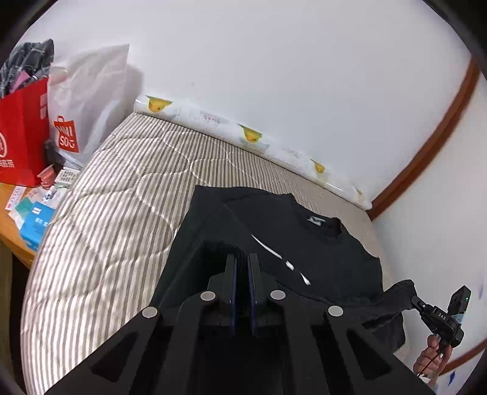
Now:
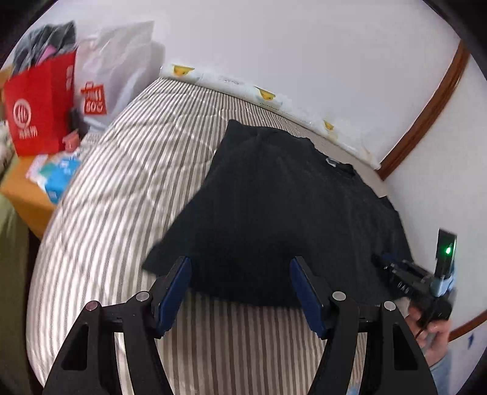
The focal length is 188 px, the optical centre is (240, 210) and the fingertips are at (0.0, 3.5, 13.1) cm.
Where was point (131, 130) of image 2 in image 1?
[87, 201]
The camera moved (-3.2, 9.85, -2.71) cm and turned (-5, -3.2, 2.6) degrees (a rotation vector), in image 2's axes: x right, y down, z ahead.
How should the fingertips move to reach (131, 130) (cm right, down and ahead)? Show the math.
Match in image 1: (87, 201)
Lens distortion: too large to triangulate
Depth ≈ 22.6 cm
Right of the camera ≈ -16.2 cm
Down from the camera ≈ -11.8 cm
From the fingertips = (right, down, depth) − fingertips = (-16.2, -11.8, 22.6) − (0.0, 3.5, 13.1) = (-16.2, -15.3, 9.5) cm
Would the fingertips close on that exact spot? no
